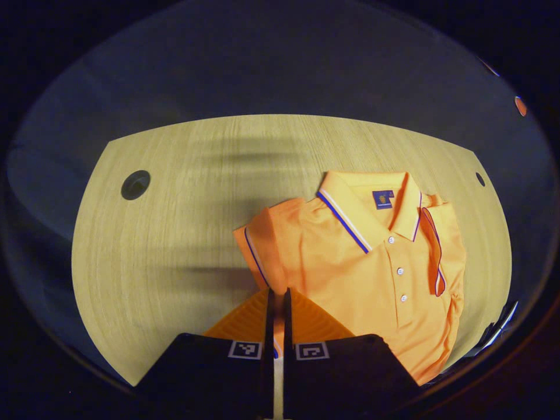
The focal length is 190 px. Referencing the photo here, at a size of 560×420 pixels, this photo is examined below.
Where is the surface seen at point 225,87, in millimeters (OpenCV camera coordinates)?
(-85, -220, 226)

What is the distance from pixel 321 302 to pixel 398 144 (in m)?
0.353

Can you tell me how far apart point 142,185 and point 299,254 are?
25.7 centimetres

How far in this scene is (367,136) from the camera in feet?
0.985

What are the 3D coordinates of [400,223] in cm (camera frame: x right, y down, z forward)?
(16.5, 2.0, 21.7)

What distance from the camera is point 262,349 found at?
5.9 cm

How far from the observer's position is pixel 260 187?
0.239 meters

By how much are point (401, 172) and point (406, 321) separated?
262mm

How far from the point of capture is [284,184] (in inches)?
9.58

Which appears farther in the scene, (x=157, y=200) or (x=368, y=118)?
(x=368, y=118)

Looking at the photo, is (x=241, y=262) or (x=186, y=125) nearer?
(x=241, y=262)

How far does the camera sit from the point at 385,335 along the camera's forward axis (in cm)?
15.5

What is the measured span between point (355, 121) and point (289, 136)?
0.509 ft

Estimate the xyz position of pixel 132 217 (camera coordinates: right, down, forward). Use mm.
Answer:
(-211, 11, 205)

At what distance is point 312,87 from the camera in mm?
242

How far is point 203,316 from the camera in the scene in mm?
163

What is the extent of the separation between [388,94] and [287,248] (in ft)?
1.101

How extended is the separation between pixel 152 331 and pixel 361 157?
41.8 centimetres

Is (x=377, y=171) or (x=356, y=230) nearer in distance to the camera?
(x=356, y=230)

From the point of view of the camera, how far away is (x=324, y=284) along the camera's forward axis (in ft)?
0.599

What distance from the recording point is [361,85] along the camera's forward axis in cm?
22.6
